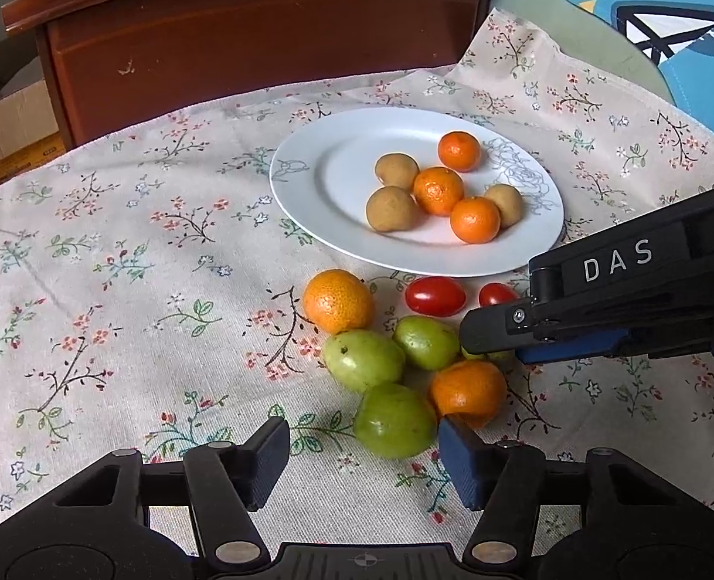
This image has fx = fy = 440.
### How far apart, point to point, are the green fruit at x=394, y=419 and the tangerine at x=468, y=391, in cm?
3.2 centimetres.

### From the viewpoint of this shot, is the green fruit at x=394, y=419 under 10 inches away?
Yes.

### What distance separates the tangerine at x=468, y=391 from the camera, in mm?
164 millimetres.

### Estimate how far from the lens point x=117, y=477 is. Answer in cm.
7.7 centimetres.

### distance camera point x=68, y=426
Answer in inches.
6.5 inches.

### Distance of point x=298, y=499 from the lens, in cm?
15.6 centimetres.

